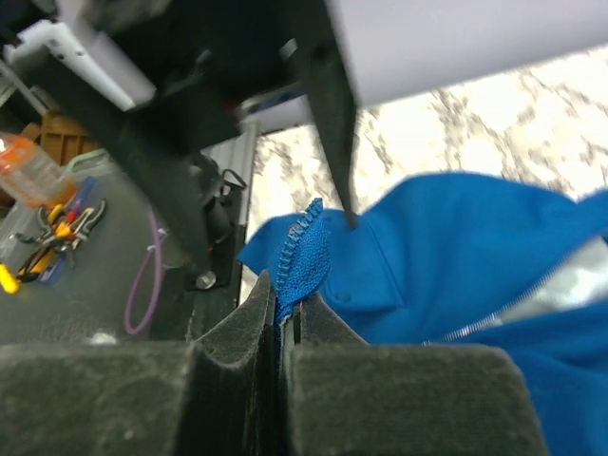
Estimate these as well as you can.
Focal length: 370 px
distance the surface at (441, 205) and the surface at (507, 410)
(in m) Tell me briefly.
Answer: That's roughly 0.379m.
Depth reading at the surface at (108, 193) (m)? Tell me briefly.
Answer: The depth is 0.755m.
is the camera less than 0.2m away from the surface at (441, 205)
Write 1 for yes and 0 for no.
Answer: 0
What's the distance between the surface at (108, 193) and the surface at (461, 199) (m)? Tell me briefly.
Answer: ~0.677m
